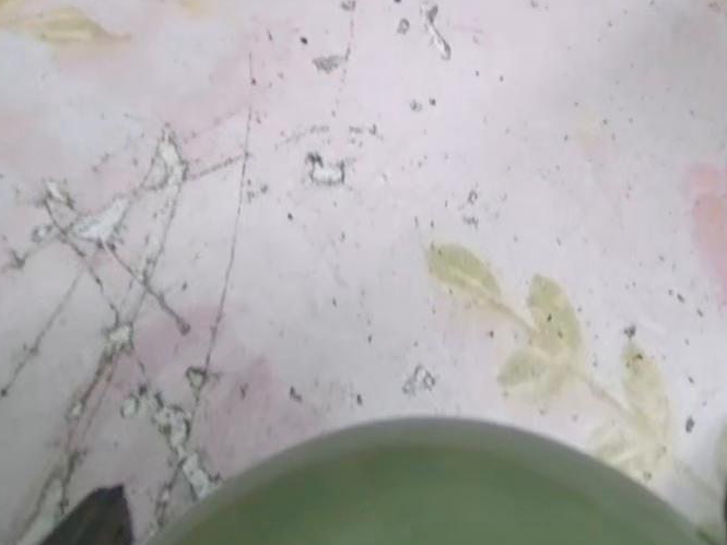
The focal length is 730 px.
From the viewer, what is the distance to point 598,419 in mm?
218

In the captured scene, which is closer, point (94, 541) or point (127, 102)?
point (94, 541)

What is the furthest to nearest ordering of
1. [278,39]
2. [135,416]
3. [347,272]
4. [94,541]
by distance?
[278,39] > [347,272] > [135,416] > [94,541]

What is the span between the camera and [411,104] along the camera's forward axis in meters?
0.240

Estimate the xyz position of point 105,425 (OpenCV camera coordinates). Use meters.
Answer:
(-0.062, 0.033, 0.197)

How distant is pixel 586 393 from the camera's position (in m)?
0.219

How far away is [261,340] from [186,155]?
56 millimetres

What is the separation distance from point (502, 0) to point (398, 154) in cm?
7.7

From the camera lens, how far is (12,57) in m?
0.223

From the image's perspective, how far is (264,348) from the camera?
0.685ft

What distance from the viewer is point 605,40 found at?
0.263 meters

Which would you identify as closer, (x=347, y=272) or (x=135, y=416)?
(x=135, y=416)

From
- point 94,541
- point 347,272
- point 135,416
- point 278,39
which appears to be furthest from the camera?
point 278,39

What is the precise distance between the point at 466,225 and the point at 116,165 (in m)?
0.105

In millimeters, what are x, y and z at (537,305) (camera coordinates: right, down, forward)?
(53, 8, 225)

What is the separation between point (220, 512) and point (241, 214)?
0.483 ft

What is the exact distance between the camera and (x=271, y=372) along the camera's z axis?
0.207m

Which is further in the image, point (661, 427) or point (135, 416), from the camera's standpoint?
point (661, 427)

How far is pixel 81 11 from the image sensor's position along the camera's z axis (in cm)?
23.1

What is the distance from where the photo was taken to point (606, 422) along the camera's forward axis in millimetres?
218

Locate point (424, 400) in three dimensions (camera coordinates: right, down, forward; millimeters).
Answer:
(17, 31, 212)

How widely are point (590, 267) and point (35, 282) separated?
0.522ft

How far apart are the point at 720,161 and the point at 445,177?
10.5 centimetres
